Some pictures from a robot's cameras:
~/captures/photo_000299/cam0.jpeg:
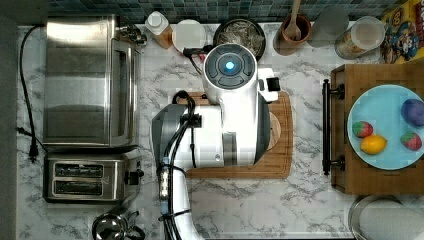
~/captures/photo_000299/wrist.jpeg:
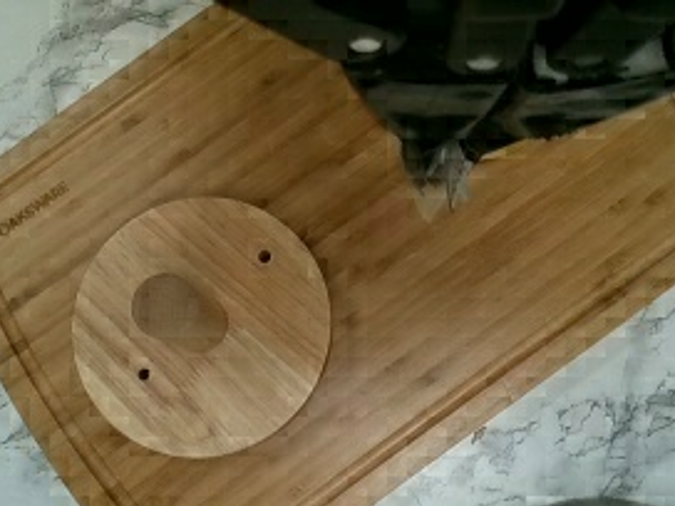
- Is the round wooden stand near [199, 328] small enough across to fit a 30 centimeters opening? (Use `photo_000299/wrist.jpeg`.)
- yes
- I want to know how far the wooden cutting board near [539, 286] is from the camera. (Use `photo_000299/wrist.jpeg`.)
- The camera is separated from the wooden cutting board near [539, 286] by 42.1 centimeters.
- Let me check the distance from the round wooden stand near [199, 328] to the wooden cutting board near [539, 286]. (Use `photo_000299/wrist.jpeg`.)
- In the real scene, the round wooden stand near [199, 328] and the wooden cutting board near [539, 286] are separated by 19.0 centimeters, point to point.
